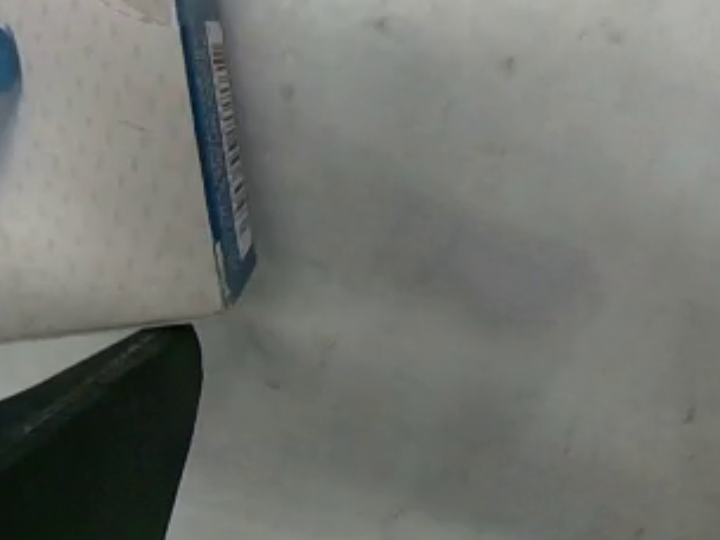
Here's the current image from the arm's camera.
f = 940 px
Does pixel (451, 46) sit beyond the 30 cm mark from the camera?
No
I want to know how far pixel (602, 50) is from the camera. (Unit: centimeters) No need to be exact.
Approximately 16 cm
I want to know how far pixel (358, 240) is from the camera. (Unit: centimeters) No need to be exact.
Approximately 17 cm
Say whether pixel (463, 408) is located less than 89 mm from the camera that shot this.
No
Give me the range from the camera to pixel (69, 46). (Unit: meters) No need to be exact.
Approximately 0.13 m
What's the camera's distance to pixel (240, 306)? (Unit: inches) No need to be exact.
Approximately 7 in
